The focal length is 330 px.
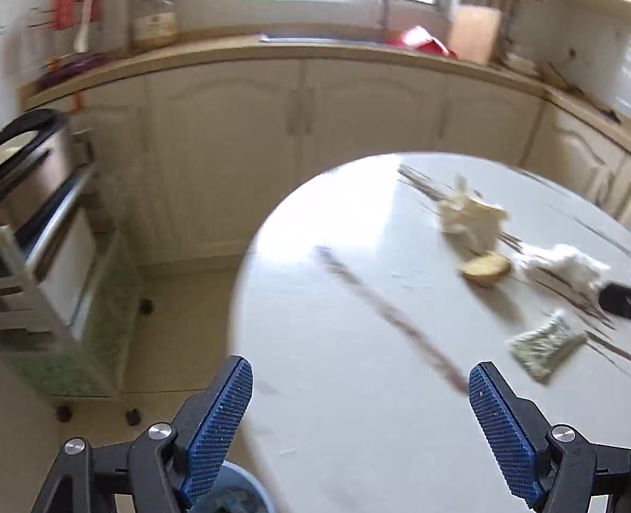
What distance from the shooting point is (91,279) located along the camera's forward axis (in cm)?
83.4

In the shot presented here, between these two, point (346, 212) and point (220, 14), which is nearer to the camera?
point (346, 212)

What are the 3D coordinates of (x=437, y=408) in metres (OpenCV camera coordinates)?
(0.089, 0.114, 0.229)

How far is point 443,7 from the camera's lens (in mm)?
1318

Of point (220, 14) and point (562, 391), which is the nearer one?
point (562, 391)

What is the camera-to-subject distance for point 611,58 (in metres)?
1.034

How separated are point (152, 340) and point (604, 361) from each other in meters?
1.249

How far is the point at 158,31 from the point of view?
106.9 cm

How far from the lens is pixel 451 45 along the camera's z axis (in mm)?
1219

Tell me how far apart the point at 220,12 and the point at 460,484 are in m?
1.654

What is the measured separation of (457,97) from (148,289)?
1340 millimetres

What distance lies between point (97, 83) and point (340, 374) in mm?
1071

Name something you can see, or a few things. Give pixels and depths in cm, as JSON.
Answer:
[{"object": "round white table", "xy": [358, 464], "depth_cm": 19.9}]

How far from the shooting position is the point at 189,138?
97.2cm

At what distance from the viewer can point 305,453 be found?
205 mm

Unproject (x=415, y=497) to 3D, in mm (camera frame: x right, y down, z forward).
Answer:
(60, 157, 179)

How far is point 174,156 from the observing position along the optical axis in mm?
1000

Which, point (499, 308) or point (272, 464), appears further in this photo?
point (499, 308)
